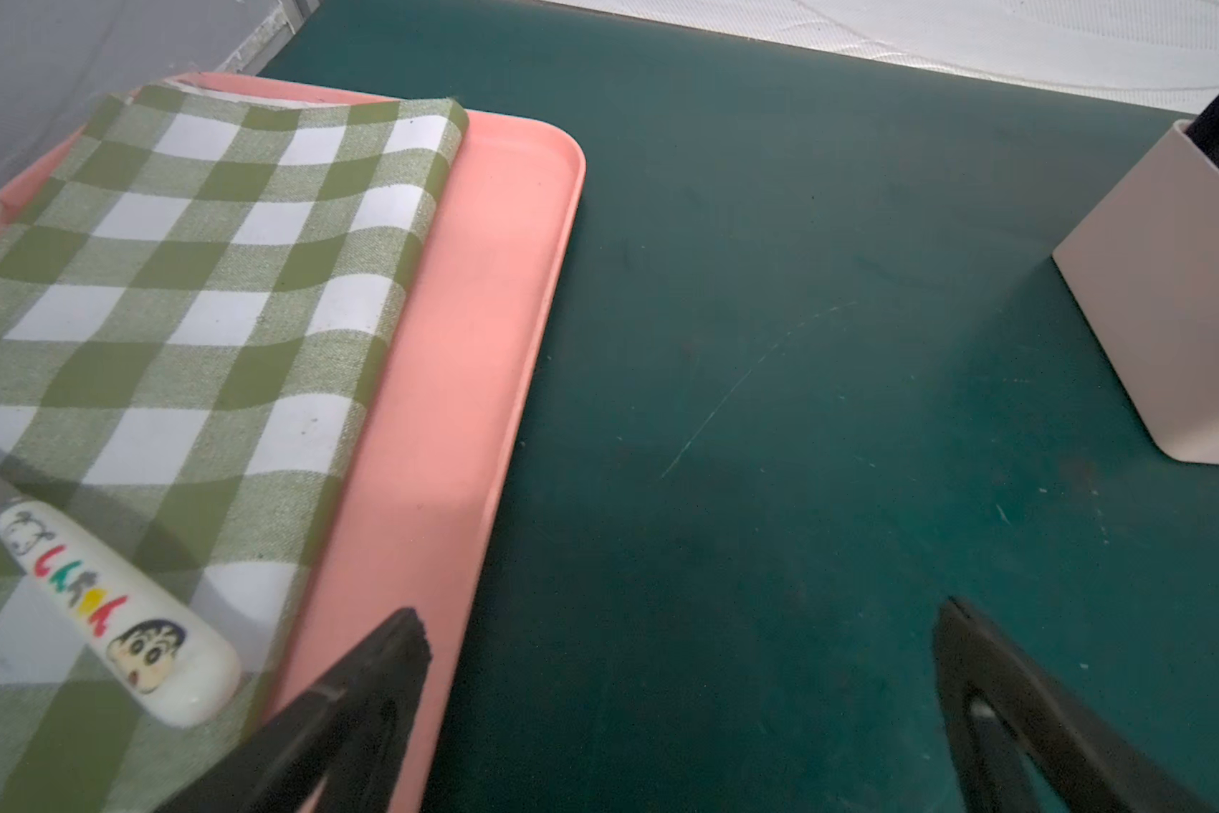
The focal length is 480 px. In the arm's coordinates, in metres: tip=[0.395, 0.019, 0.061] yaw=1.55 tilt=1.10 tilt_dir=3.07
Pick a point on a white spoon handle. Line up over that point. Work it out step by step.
White spoon handle: at (115, 616)
Where the gripper would land: (646, 675)
Offset right in the picture ≈ -0.125 m
Offset up in the picture ≈ 0.007 m
Picture right, in the arm's axes = (cos(yaw), sin(yaw)) = (cos(1.55), sin(1.55)) = (0.021, 1.000)
Picture up, in the arm's axes = (-sin(yaw), cos(yaw)) = (-1.000, 0.021)
Move = offset right * picture right + offset up * picture up = -0.125 * (0.021, 1.000) + 0.007 * (-1.000, 0.021) = (-0.010, -0.125) m
Target = tip + move = (0.395, 0.019) + (-0.010, -0.125) = (0.385, -0.106) m
Distance to move = sqrt((-0.010)^2 + (-0.125)^2) = 0.125 m
Lined up already (within 0.02 m)? 0.125 >= 0.02, so no
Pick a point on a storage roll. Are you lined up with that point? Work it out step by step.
Storage roll: at (1187, 311)
Where the gripper would land: (646, 675)
Offset right in the picture ≈ 0.199 m
Offset up in the picture ≈ 0.109 m
Picture right, in the arm's axes = (cos(yaw), sin(yaw)) = (cos(1.55), sin(1.55)) = (0.021, 1.000)
Picture up, in the arm's axes = (-sin(yaw), cos(yaw)) = (-1.000, 0.021)
Move = offset right * picture right + offset up * picture up = 0.199 * (0.021, 1.000) + 0.109 * (-1.000, 0.021) = (-0.105, 0.201) m
Target = tip + move = (0.395, 0.019) + (-0.105, 0.201) = (0.290, 0.220) m
Distance to move = sqrt((-0.105)^2 + 0.201^2) = 0.227 m
Lined up (within 0.02 m)? 0.227 >= 0.02, so no
